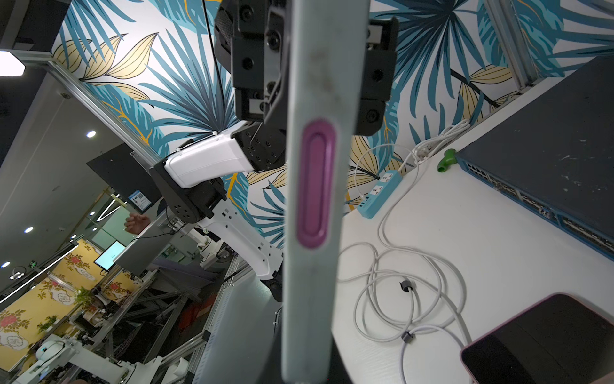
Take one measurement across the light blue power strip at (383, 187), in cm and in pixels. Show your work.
Real size ≈ 16.4 cm
Edges: (362, 215), (396, 171)
Size in pixels = √((396 - 362)² + (215 - 171)²) = 56 px
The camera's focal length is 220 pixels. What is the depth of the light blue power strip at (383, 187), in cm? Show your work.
Distance from the camera = focal length · real size / size in pixels = 220 · 16.4 / 56 = 64.4 cm
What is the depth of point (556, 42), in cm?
47.7
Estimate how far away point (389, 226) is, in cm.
55.8
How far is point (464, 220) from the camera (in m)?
0.428
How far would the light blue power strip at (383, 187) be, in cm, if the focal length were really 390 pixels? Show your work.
Distance from the camera = focal length · real size / size in pixels = 390 · 16.4 / 56 = 114.2 cm
